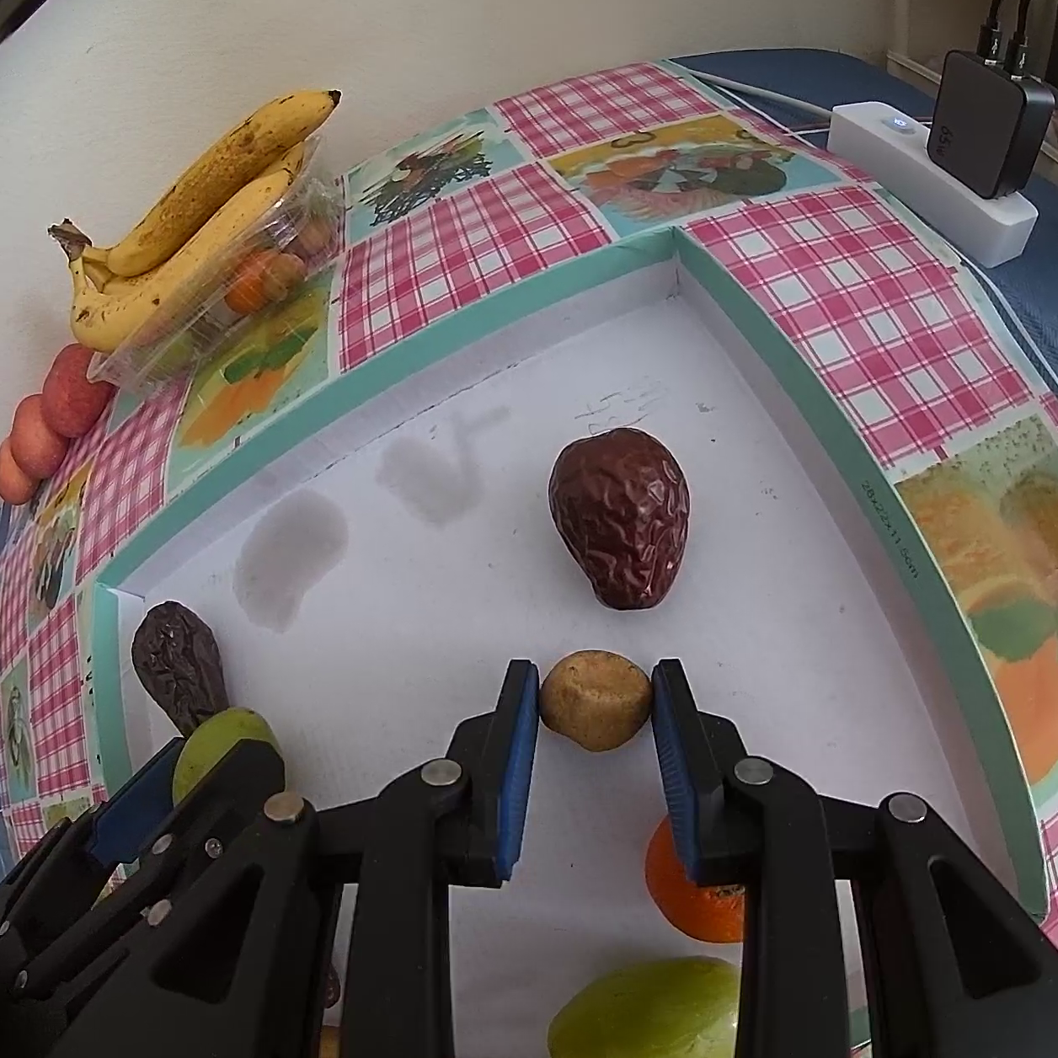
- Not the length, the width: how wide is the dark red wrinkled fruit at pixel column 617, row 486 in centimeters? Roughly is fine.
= 3
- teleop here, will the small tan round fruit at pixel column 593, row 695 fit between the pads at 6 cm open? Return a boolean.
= true
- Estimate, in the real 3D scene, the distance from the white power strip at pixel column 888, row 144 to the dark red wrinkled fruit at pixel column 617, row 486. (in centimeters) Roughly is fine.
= 23
